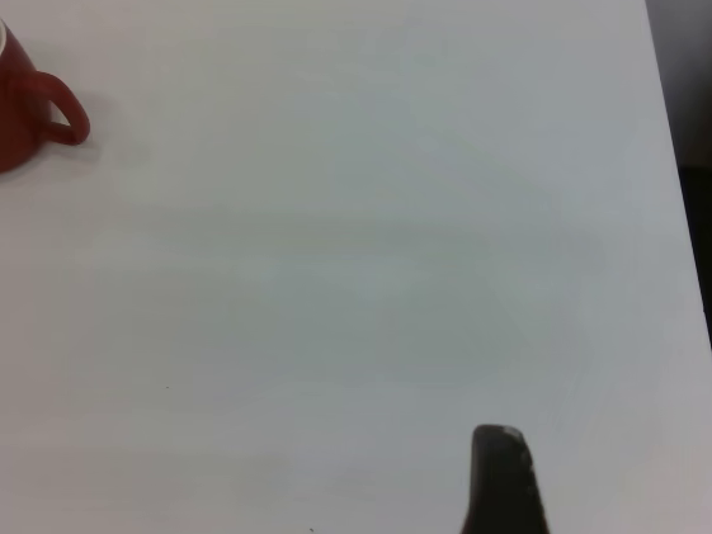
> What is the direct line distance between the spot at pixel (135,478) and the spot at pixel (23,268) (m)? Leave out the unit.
0.16
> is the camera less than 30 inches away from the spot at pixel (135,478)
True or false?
true
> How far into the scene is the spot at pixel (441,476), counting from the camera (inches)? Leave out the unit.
18
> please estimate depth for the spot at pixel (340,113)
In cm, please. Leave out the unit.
59
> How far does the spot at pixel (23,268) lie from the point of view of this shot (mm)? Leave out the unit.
516
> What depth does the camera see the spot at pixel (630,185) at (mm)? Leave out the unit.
569
